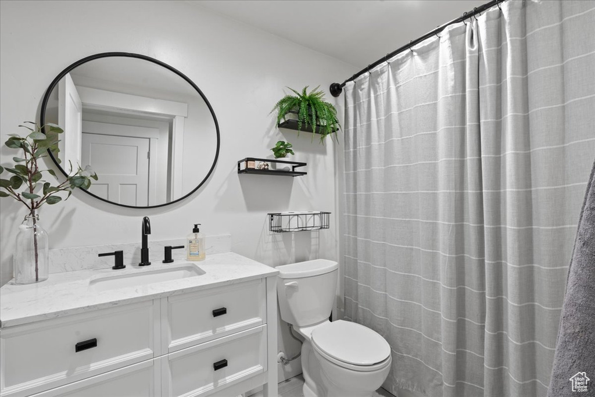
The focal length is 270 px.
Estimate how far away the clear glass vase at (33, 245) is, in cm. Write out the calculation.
Endpoints: (30, 214), (30, 284)
Real size ≈ 28.4 cm
Apparent size = 284 - 214 = 70 px
Distance = focal length * real size / apparent size = 270 * 28.4 / 70 = 109.5 cm
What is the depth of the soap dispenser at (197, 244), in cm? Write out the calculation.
Endpoints: (196, 223), (196, 261)
Real size ≈ 20.7 cm
Apparent size = 261 - 223 = 38 px
Distance = focal length * real size / apparent size = 270 * 20.7 / 38 = 147.1 cm
